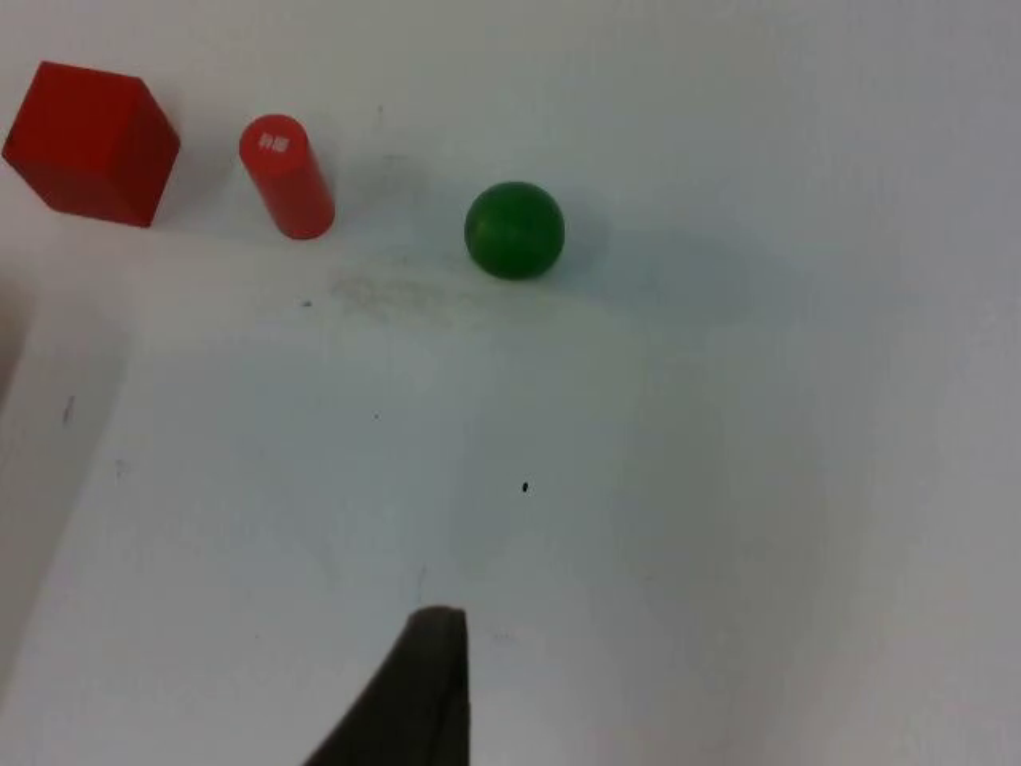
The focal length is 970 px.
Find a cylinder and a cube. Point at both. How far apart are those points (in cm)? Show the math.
Cylinder: at (289, 177), depth: about 40.5 cm
Cube: at (90, 142), depth: about 41.6 cm
Difference across the image: about 8.8 cm
Depth difference = 41.6 - 40.5 = 1.1 cm
Distance = sqrt(difference across the image^2 + depth difference^2) = sqrt(8.8^2 + 1.1^2) = 8.9 cm
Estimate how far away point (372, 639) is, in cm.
39.5
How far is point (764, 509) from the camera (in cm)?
41.0
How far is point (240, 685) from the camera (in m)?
0.391
